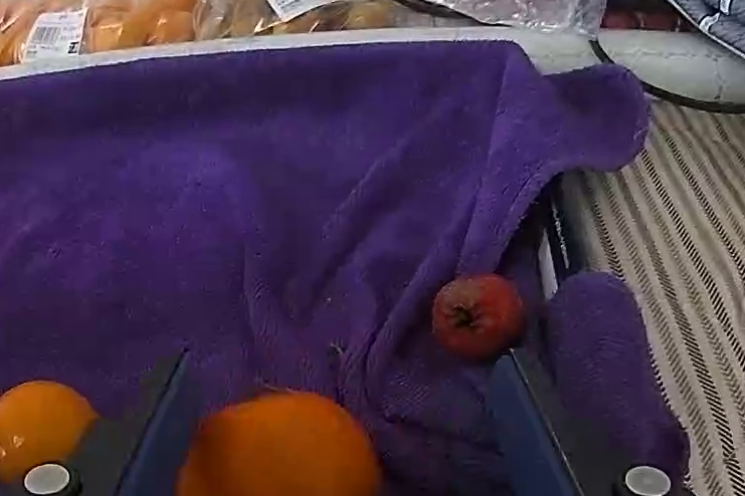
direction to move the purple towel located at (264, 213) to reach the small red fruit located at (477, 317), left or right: right
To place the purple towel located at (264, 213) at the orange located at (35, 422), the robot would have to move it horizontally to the left in the image.
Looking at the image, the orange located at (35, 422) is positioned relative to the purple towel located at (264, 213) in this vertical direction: down.
